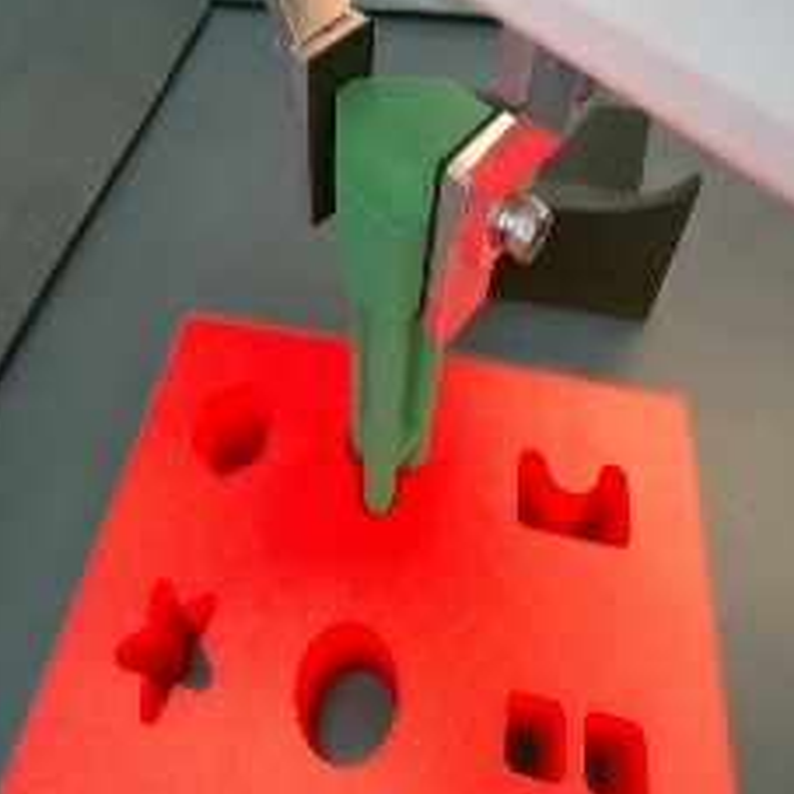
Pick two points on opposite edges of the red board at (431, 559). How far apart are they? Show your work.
True size ≈ 22.9 cm
Opposite edges: (92, 559), (704, 559)
Size in the image = 704 − 92 = 612 px
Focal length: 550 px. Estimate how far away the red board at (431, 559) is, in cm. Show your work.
Distance = focal length × true size ÷ size in the image = 550 × 22.9 ÷ 612 = 20.6 cm
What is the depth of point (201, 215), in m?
0.381
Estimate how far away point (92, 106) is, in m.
0.405
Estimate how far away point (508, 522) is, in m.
0.207
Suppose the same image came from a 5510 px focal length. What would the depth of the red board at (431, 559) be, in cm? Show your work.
Distance = focal length × true size ÷ size in the image = 5510 × 22.9 ÷ 612 = 206.2 cm
